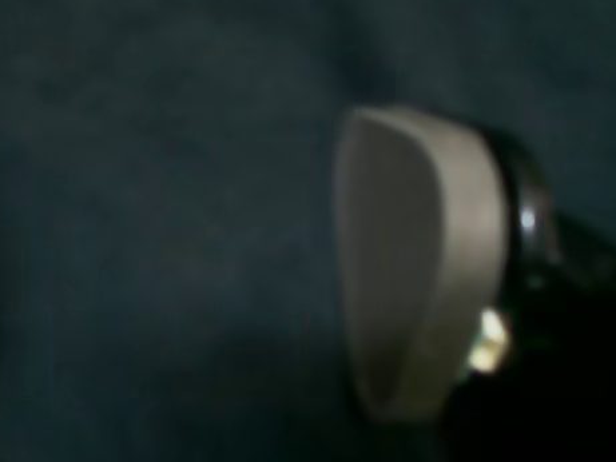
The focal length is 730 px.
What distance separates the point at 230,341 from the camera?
10.3cm

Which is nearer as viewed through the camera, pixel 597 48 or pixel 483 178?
pixel 483 178

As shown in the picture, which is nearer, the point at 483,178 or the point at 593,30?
the point at 483,178

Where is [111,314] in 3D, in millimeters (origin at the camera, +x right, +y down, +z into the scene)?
(-28, 12, 99)

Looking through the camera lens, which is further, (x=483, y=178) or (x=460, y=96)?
(x=460, y=96)

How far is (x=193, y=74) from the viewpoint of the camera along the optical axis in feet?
0.342

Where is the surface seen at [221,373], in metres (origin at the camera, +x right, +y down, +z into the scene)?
(-0.013, 0.020, 0.103)

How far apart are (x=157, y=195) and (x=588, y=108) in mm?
68

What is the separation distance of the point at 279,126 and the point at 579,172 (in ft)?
0.156

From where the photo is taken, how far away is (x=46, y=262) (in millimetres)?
98

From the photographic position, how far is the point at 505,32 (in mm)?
119

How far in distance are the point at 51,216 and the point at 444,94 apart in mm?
62

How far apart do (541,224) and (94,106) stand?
6.0cm

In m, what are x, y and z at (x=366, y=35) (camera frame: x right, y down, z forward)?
(0.008, -0.029, 0.112)

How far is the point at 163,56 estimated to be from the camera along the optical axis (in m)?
0.104

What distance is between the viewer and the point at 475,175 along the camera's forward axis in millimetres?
77

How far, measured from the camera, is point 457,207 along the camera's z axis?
7.5cm

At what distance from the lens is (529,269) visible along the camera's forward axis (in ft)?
0.247

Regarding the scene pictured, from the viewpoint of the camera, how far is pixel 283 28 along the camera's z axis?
0.109 meters

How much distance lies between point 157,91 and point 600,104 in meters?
0.068
